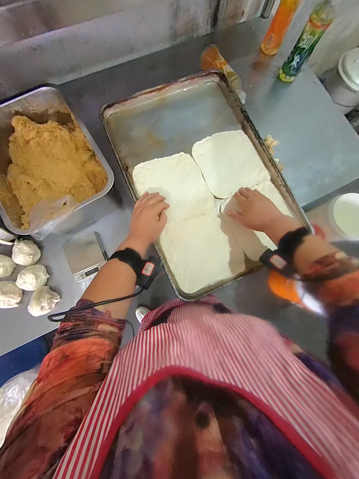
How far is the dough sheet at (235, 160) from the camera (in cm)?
49.1
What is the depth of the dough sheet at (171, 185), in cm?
46.9
